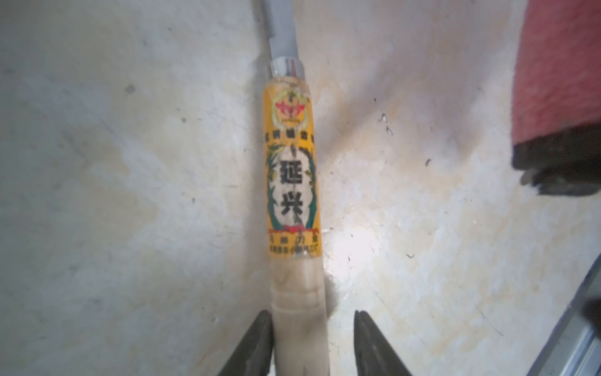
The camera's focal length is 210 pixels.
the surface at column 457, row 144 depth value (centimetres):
12.6
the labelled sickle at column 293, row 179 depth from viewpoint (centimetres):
8.0
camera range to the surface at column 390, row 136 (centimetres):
11.3
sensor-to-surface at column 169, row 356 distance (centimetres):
8.5
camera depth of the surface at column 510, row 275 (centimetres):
14.5
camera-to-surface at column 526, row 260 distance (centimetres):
14.9
